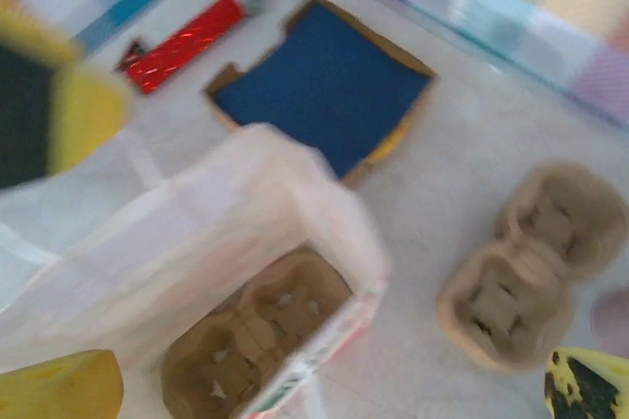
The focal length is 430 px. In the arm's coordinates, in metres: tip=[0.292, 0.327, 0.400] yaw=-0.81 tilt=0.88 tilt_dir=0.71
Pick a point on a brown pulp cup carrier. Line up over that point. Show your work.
Brown pulp cup carrier: pixel (506, 306)
Where the gripper would land: (311, 393)
Error right in the image: about 0.195 m
Error up in the image: about 0.077 m
Image right, in the arm's axes = (cos(yaw), sin(yaw)) = (cos(-0.81), sin(-0.81)) = (0.689, -0.724)
Image up, in the arm's axes = (-sin(yaw), cos(yaw)) = (0.724, 0.689)
Move = error right * image right + error up * image up = 0.195 * (0.689, -0.724) + 0.077 * (0.724, 0.689) = (0.190, -0.088) m
Goal = tip + move = (0.292, 0.327) + (0.190, -0.088) = (0.482, 0.239) m
Distance to move = sqrt(0.190^2 + (-0.088)^2) = 0.209 m
Lined up before the move (within 0.02 m)? 0.209 >= 0.02, so no
